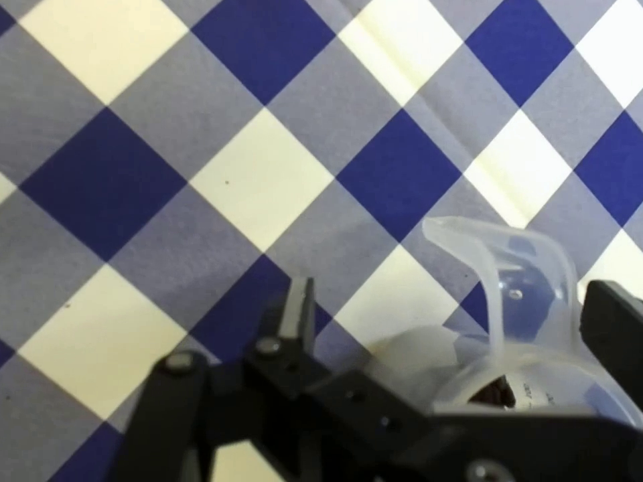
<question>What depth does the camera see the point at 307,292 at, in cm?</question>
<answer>14.7cm</answer>
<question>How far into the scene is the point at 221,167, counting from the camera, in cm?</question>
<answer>20.2cm</answer>
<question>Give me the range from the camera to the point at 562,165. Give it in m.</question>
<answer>0.231m</answer>
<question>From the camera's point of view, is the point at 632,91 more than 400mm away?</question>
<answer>Nope</answer>
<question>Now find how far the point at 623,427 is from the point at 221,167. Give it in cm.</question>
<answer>16.2cm</answer>
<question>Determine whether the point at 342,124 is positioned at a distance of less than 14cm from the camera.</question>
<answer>Nope</answer>
